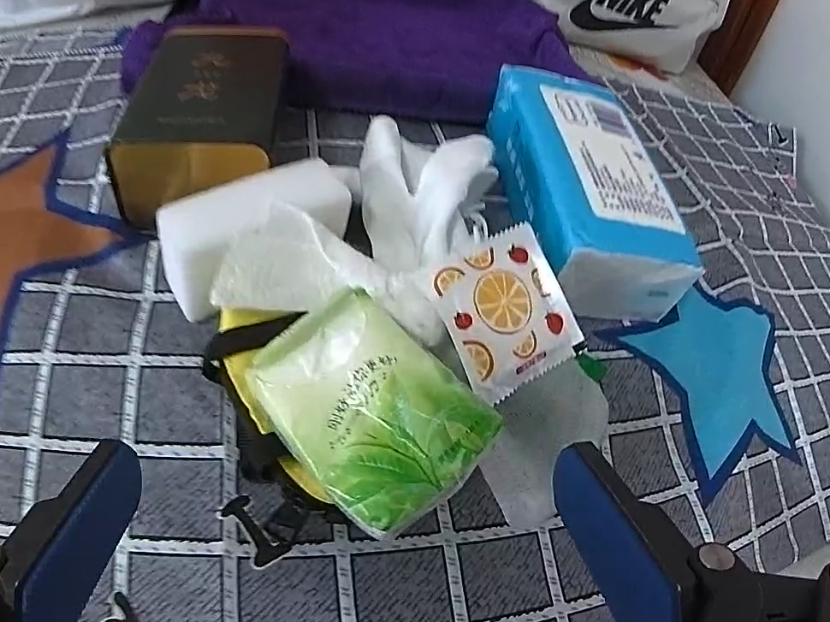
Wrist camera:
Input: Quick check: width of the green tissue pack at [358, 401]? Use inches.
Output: 2.1 inches
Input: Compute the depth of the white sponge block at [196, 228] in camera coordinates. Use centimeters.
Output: 19.8 centimeters
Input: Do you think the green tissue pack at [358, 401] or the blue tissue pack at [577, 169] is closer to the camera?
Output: the green tissue pack
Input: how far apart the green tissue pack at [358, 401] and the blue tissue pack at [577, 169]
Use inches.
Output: 6.9 inches
